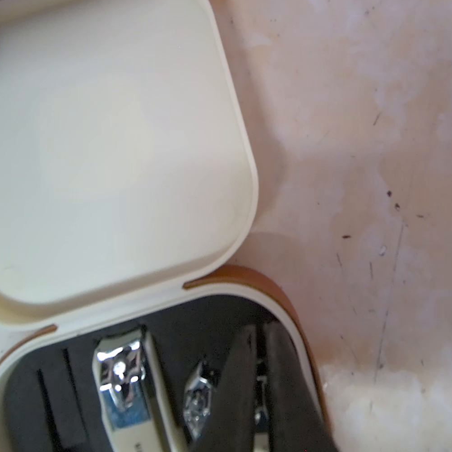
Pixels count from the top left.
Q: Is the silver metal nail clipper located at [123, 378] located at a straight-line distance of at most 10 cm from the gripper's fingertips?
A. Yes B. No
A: A
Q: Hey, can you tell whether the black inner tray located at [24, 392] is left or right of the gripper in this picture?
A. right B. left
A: B
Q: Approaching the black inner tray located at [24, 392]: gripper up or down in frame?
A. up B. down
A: B
